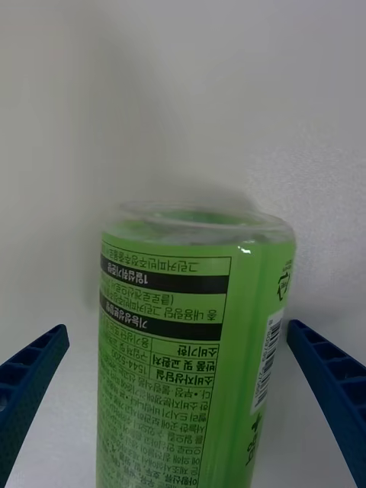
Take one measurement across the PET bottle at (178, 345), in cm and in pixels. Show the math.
Physical span ≈ 5.6 cm
Edges: (98, 344), (276, 347)
Span in pixels = √((276 − 98)² + (347 − 344)²) = 178 px
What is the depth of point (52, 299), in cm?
14.5
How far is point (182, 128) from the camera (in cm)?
12.2
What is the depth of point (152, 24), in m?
0.117
